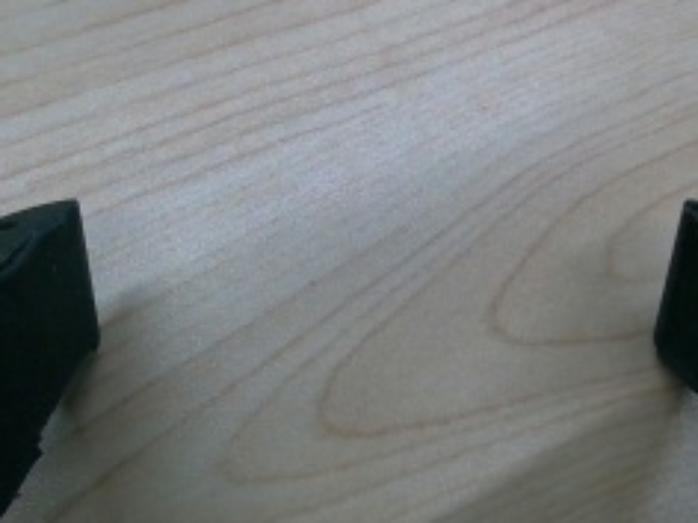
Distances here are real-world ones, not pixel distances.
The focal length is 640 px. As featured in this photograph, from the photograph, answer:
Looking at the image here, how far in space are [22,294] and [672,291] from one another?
0.082 m

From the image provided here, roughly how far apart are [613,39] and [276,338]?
0.085m

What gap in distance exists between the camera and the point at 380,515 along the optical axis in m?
0.090

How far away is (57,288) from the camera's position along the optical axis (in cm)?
7.9

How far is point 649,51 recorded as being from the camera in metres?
0.122

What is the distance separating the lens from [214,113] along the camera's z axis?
4.48 inches

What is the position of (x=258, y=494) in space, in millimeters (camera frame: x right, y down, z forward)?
(-13, 33, 90)

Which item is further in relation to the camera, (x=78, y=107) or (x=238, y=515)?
(x=78, y=107)

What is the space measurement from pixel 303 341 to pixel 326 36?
0.059 meters

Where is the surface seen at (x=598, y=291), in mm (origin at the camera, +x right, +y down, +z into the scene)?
(40, 5, 103)

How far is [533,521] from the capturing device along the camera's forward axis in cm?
9.0

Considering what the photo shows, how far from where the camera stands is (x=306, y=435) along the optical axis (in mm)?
94

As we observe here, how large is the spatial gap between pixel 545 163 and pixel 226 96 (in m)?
0.058

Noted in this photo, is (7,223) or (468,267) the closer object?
(7,223)

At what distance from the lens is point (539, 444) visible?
94 mm

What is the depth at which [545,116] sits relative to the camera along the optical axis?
0.378 ft

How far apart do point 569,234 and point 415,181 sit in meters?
0.027

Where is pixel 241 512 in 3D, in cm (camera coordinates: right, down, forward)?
(-1.5, 3.5, 9.0)

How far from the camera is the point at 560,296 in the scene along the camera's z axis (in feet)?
0.335

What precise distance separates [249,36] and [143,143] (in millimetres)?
29
